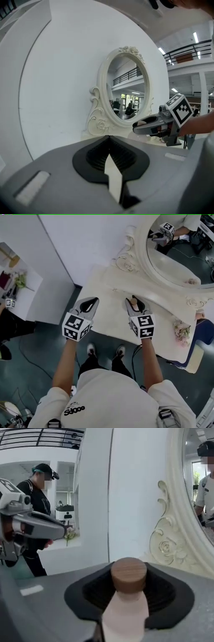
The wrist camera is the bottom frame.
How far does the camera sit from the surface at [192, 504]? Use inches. 6.3 inches
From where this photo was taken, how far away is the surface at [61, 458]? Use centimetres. 192.2 centimetres
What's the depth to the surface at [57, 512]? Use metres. 1.757 metres
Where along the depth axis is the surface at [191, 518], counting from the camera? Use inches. 6.3 inches
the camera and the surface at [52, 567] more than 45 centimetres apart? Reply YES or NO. YES
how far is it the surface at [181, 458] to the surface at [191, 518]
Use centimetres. 19.1 centimetres
